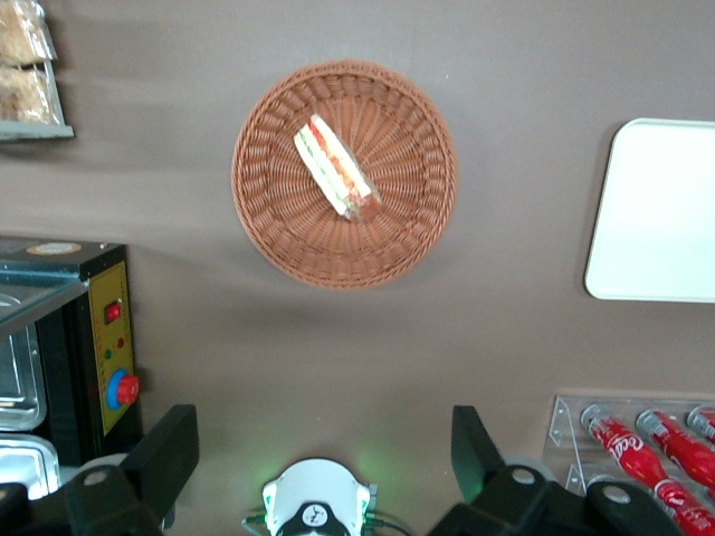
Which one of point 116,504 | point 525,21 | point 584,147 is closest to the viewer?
point 116,504

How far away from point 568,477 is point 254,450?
0.562m

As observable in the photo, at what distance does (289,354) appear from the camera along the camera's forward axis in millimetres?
693

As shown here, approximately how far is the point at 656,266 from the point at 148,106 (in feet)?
2.556

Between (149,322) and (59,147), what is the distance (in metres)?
0.274

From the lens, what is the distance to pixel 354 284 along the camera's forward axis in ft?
1.990

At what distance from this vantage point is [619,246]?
2.146ft

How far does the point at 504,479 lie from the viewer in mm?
104

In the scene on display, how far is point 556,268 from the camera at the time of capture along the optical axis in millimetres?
664

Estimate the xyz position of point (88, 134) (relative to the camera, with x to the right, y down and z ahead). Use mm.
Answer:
(-372, -191, 589)

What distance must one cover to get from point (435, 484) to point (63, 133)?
31.34 inches

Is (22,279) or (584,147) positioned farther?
(584,147)

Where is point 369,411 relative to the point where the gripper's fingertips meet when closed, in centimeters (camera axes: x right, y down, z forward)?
(2.7, 17.9, 56.4)

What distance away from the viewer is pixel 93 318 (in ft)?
1.814

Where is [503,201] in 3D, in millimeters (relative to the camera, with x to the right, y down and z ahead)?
(208, -106, 632)

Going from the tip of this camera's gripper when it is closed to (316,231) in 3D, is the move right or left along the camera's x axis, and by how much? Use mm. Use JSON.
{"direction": "left", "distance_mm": 51}

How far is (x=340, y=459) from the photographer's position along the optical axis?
2.493 feet

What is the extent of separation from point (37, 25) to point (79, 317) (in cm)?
35.5

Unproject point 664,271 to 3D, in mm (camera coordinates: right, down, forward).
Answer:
(472, -3, 668)

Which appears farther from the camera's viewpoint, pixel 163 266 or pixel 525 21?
pixel 163 266

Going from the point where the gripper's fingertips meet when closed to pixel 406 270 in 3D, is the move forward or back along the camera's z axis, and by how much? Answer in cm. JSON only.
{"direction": "forward", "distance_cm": 43.6}

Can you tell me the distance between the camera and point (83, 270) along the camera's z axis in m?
0.525

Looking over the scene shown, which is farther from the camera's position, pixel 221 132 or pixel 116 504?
pixel 221 132

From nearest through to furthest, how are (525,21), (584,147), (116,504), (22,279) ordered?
(116,504)
(22,279)
(525,21)
(584,147)

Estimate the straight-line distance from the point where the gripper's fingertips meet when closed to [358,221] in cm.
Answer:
47.7

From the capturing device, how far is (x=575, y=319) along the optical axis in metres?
0.690

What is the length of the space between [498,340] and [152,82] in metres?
0.629
